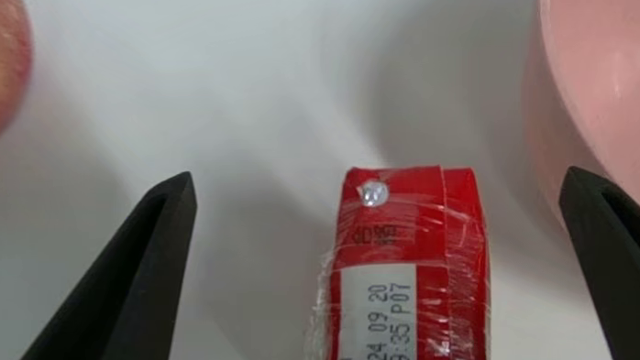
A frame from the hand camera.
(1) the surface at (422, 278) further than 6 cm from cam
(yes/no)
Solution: yes
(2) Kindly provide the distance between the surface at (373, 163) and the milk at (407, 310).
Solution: Roughly 11.6 cm in a straight line.
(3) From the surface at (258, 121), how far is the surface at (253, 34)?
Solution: It comes to 4.0 cm.
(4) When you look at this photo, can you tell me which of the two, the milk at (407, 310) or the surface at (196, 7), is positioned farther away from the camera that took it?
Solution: Looks like the surface at (196, 7).
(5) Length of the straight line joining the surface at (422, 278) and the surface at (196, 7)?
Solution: Around 17.4 cm, point to point.
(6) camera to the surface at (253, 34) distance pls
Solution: Roughly 23.3 cm.
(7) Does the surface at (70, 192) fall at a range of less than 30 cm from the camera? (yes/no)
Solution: yes
